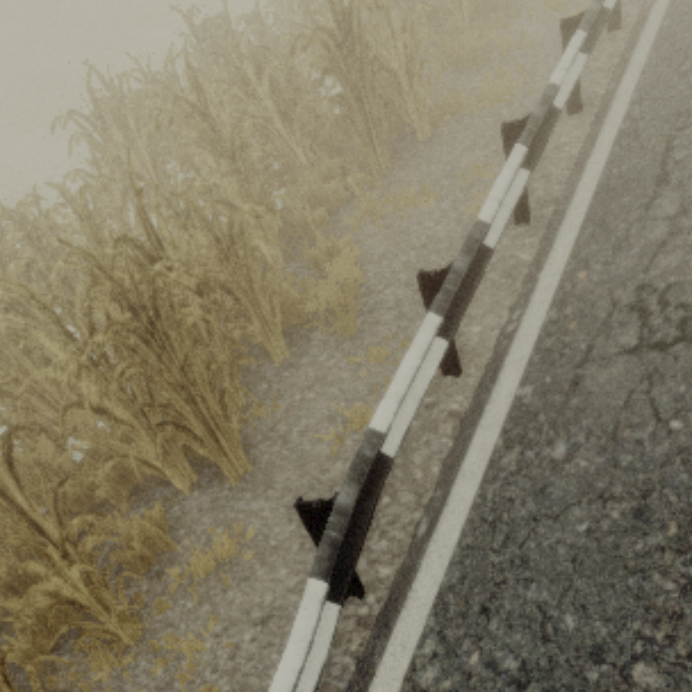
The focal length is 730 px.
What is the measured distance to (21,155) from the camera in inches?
665

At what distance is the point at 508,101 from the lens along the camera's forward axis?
916 centimetres

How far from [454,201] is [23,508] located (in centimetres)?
506

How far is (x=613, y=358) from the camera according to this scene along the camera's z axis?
5.01m

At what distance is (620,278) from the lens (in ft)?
18.6

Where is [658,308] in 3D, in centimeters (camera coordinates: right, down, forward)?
(212, -20, 525)

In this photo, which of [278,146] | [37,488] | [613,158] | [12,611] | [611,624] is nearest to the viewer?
[611,624]

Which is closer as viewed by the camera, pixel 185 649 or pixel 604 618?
pixel 604 618

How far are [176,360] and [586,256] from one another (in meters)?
3.30

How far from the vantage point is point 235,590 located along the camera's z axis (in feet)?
15.1

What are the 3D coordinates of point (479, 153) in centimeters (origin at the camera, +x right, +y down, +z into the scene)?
(138, -193, 840)

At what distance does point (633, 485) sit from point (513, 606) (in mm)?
1001

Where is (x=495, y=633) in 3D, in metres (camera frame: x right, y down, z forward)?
(0.78, 1.51, 3.63)

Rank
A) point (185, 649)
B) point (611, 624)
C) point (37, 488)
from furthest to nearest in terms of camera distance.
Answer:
1. point (37, 488)
2. point (185, 649)
3. point (611, 624)

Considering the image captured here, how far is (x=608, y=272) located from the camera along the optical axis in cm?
578

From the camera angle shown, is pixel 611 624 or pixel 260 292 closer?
pixel 611 624

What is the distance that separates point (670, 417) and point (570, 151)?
396 centimetres

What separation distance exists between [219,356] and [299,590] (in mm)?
2014

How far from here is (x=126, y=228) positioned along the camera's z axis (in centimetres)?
813

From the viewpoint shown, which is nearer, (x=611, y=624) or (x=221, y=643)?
(x=611, y=624)

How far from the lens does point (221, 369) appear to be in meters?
5.89

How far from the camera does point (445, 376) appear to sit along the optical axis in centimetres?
563

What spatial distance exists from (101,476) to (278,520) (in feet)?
4.39
